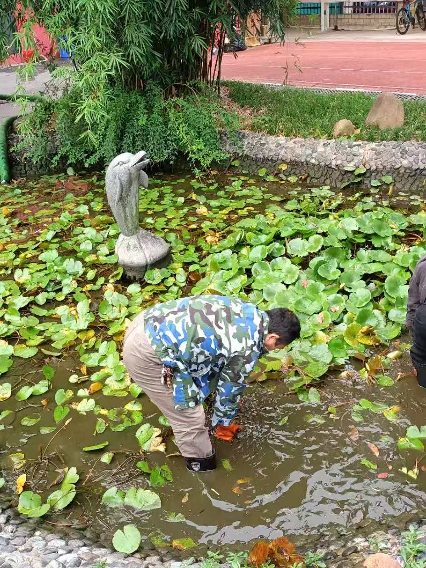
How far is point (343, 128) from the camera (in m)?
6.812
